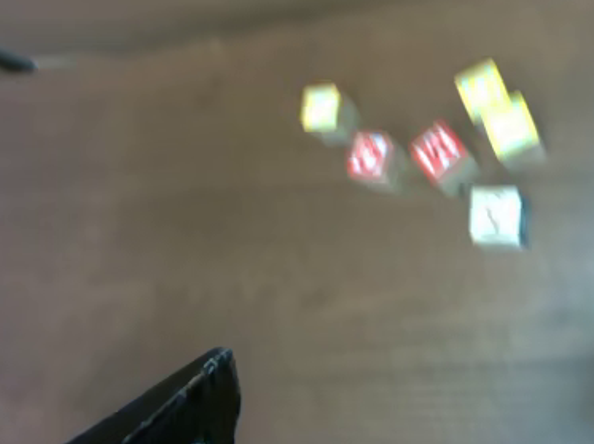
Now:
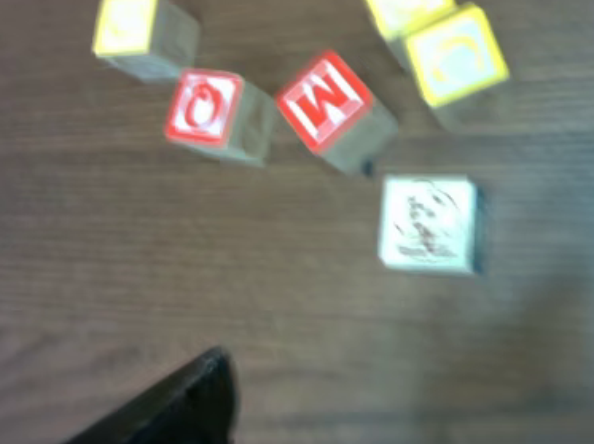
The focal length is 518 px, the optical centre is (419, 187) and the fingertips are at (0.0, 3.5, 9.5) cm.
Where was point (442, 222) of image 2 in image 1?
[503, 215]
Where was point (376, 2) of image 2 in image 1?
[464, 93]
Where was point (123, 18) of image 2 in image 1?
[320, 106]
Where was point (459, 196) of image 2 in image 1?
[512, 202]
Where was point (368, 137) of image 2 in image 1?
[462, 175]
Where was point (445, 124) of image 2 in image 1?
[506, 167]
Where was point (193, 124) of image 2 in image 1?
[365, 168]
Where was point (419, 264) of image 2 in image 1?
[492, 242]
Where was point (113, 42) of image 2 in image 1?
[315, 121]
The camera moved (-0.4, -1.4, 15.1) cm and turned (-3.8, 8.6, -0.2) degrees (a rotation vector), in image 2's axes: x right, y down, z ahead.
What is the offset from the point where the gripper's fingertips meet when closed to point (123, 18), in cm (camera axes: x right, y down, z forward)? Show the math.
In image 1: (320, 106)
Lens distortion: small
Corrected for the turn = (320, 106) rotated by (3.8, -8.6, 0.2) degrees = (235, 66)
Parallax in x = 235 - 123 = 112 px
Pixels from centre = 235 - 419 = -184 px
Depth = (focal length × move right - pixels from centre × move ahead) / parallax = (518 × (-0.4) - (-184) × 15.1) / 112 = (-207.2 - (-2778.4)) / 112 = 2571.2 / 112 = 23.0 cm
Right of the camera ≈ -13.3 cm
Down from the camera ≈ -7.6 cm
Offset = (right, down, depth) - fingertips = (-13.3, -7.6, 23.0) - (0.0, 3.5, 9.5) = (-13.3, -11.1, 13.5) cm
Would closing now pinch that exact spot? no
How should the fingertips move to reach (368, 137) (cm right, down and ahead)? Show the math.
In image 1: (462, 175)
Lens distortion: small
Corrected for the turn = (462, 175) rotated by (3.8, -8.6, 0.2) degrees = (384, 141)
Parallax in x = 384 - 368 = 16 px
Pixels from centre = 384 - 419 = -35 px
Depth = (focal length × move right - pixels from centre × move ahead) / parallax = (518 × (-0.4) - (-35) × 15.1) / 16 = (-207.2 - (-528.5)) / 16 = 321.3 / 16 = 20.1 cm
Right of the camera = (x - centre x) × depth / focal length = (368 - 419) × 20.1 / 518 = -2.0 cm
Down from the camera = (y - centre y) × depth / focal length = (137 - 187) × 20.1 / 518 = -1.9 cm
Offset = (right, down, depth) - fingertips = (-2.0, -1.9, 20.1) - (0.0, 3.5, 9.5) = (-2.0, -5.4, 10.6) cm
Would closing now pinch that exact spot? no
